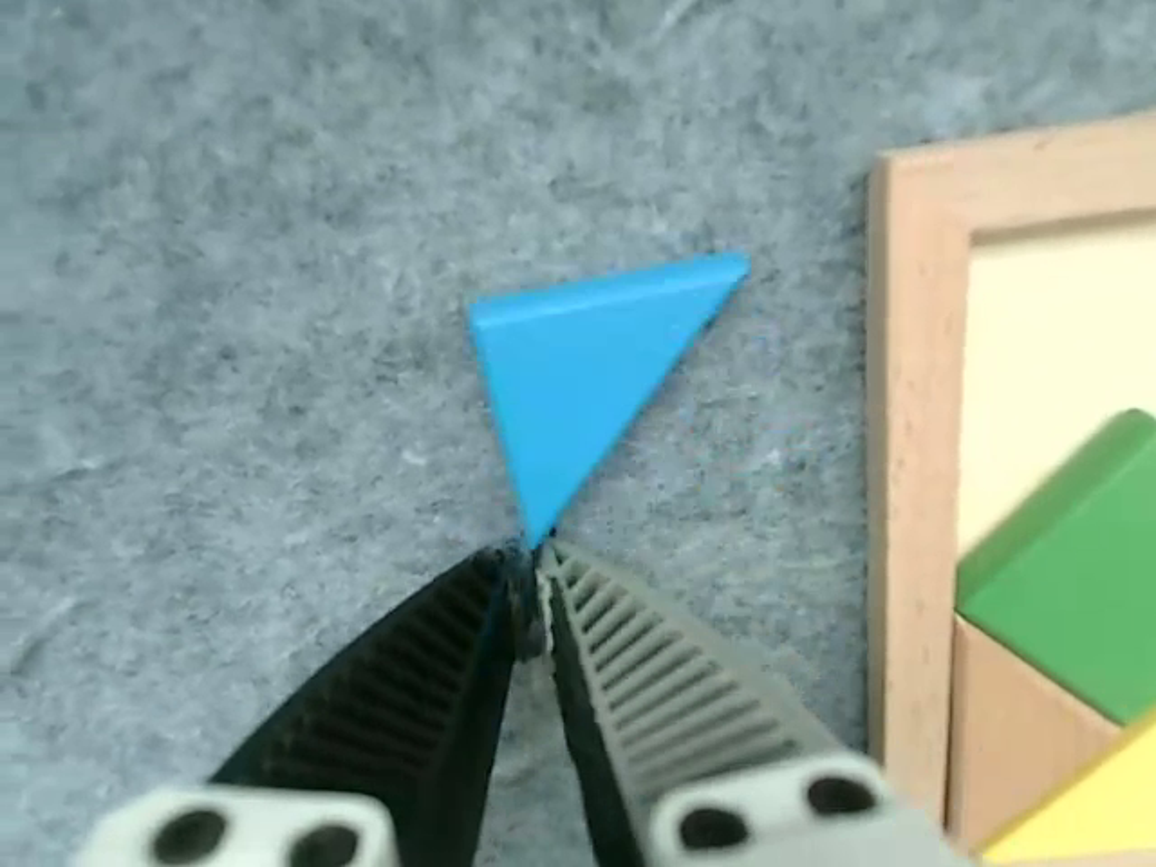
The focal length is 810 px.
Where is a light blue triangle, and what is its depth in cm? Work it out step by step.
Position in the image: (587, 371)
Opposite edges: (500, 294), (641, 404)
Size in the image = √((641 − 500)² + (404 − 294)²) = 179 px
Real size ≈ 2.2 cm
Distance = focal length × real size ÷ size in the image = 810 × 2.2 ÷ 179 = 10.0 cm
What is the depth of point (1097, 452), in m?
0.108
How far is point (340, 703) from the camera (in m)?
0.090
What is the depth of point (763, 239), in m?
0.103
